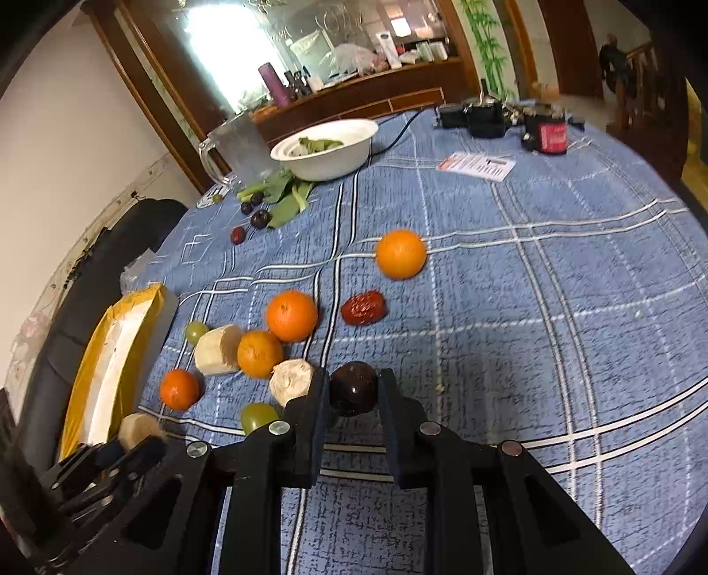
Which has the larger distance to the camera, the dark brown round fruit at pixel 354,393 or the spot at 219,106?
The spot at 219,106
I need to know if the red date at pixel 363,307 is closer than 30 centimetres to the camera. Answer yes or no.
Yes
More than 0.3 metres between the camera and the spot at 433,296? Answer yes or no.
No
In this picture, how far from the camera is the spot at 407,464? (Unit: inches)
Approximately 2.7 inches
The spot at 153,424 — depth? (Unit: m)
Approximately 0.147 metres
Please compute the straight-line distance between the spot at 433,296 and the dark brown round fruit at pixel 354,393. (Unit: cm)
Approximately 8.9 centimetres
